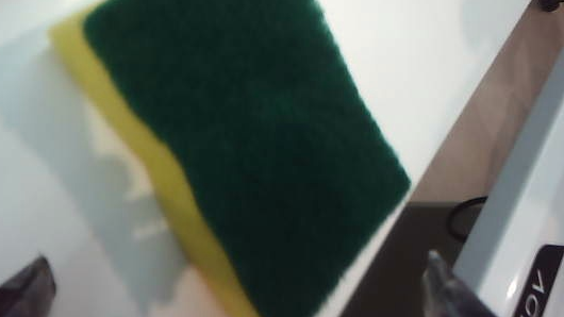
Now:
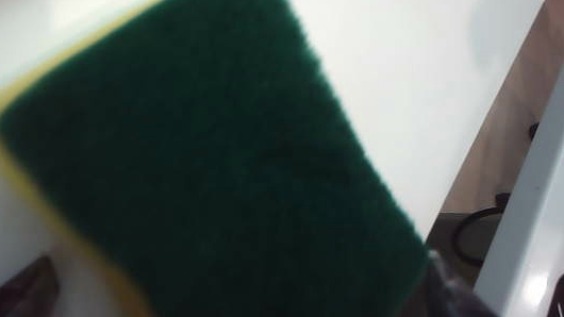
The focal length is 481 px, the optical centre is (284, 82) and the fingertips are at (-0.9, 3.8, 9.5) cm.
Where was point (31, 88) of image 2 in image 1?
[108, 2]
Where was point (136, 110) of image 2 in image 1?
[178, 30]
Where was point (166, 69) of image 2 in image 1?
[199, 3]
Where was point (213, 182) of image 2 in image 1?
[233, 97]
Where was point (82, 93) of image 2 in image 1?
[140, 11]
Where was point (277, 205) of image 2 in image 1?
[282, 124]
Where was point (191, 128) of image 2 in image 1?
[217, 50]
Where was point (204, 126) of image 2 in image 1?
[227, 50]
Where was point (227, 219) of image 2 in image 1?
[242, 128]
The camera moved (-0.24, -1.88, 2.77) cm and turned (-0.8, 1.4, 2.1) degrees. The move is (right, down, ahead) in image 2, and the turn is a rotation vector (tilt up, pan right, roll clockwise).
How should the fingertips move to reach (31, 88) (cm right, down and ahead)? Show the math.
In image 1: (108, 2)
Lens distortion: small
With the camera's turn undone = (108, 2) rotated by (0.8, -1.4, -2.1) degrees = (91, 1)
Disparity in y = 1 − 88 = -87 px
Pixels from centre = 1 − 82 = -81 px
Depth = (focal length × move down − pixels from centre × move ahead) ÷ disparity = (481 × (-1.88) − (-81) × 2.77) ÷ (-87) = (-904.28 − (-224.37)) ÷ (-87) = -679.91 ÷ (-87) = 7.8 cm
Right of the camera = (x − centre x) × depth ÷ focal length = (31 − 284) × 7.8 ÷ 481 = -4.1 cm
Down from the camera = (y − centre y) × depth ÷ focal length = (88 − 82) × 7.8 ÷ 481 = 0.1 cm
From the fingertips = (right, down, depth) − fingertips = (-4.1, 0.1, 7.8) − (-0.9, 3.8, 9.5) = (-3.2, -3.7, -1.7) cm
Between the fingers? no
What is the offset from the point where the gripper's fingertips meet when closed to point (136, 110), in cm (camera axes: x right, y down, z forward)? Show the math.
In image 1: (178, 30)
Lens distortion: small
With the camera's turn undone = (178, 30) rotated by (0.8, -1.4, -2.1) degrees = (163, 27)
Disparity in y = 27 − 110 = -83 px
Pixels from centre = 27 − 82 = -55 px
Depth = (focal length × move down − pixels from centre × move ahead) ÷ disparity = (481 × (-1.88) − (-55) × 2.77) ÷ (-83) = (-904.28 − (-152.35)) ÷ (-83) = -751.93 ÷ (-83) = 9.1 cm
Right of the camera = (x − centre x) × depth ÷ focal length = (136 − 284) × 9.1 ÷ 481 = -2.8 cm
Down from the camera = (y − centre y) × depth ÷ focal length = (110 − 82) × 9.1 ÷ 481 = 0.5 cm
From the fingertips = (right, down, depth) − fingertips = (-2.8, 0.5, 9.1) − (-0.9, 3.8, 9.5) = (-1.9, -3.3, -0.4) cm
Between the fingers? no
